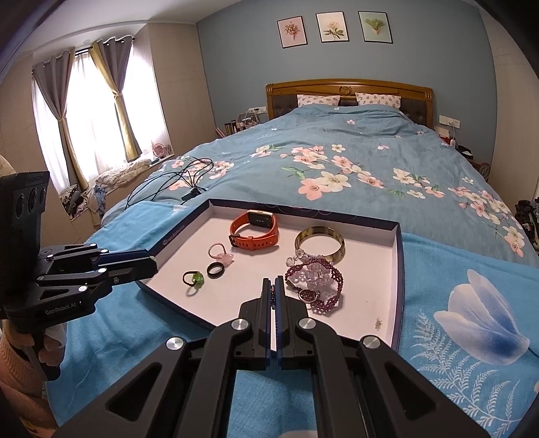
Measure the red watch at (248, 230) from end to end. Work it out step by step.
Physical size ≈ 6.9 cm
Edges: (229, 230), (278, 230)
Size in pixels = 278 − 229 = 49 px
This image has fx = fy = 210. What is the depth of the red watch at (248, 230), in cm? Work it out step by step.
Depth = focal length × physical size / size in pixels = 210 × 6.9 / 49 = 29.6 cm
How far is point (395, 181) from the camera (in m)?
0.581
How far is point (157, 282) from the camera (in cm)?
24.1
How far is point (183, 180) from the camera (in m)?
0.827
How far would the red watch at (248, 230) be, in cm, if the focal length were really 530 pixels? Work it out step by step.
Depth = focal length × physical size / size in pixels = 530 × 6.9 / 49 = 74.6 cm
